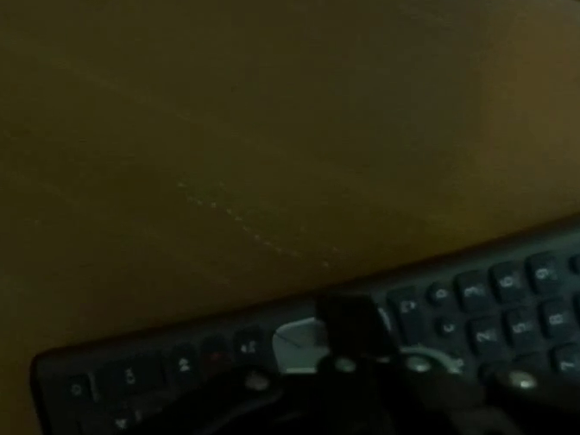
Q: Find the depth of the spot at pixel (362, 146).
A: 0.210 metres.
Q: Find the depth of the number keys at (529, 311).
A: 0.180 metres.
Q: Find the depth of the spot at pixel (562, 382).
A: 0.124 metres.
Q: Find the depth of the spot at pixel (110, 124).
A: 0.214 metres.
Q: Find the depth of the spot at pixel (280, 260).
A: 0.210 metres.
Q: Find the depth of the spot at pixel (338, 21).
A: 0.213 metres.
